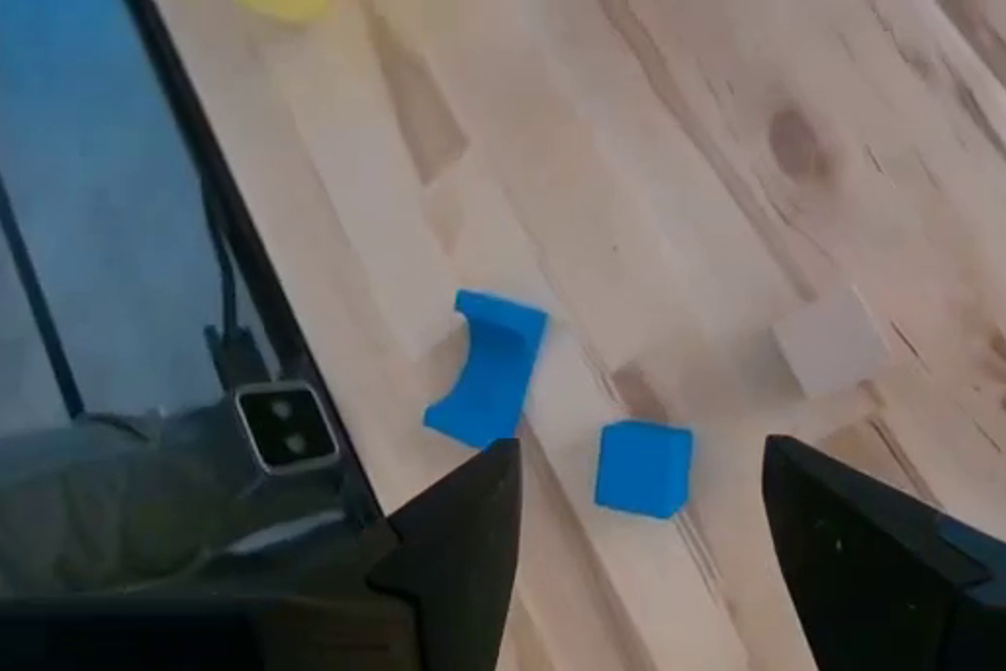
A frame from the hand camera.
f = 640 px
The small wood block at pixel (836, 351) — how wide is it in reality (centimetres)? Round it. 3 cm
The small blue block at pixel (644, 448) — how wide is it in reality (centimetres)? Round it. 3 cm
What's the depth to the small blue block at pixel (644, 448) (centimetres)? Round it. 24 cm
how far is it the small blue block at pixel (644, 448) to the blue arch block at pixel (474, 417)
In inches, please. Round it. 3 in
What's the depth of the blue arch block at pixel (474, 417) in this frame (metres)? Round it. 0.27 m
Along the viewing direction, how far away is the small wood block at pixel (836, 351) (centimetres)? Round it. 21 cm
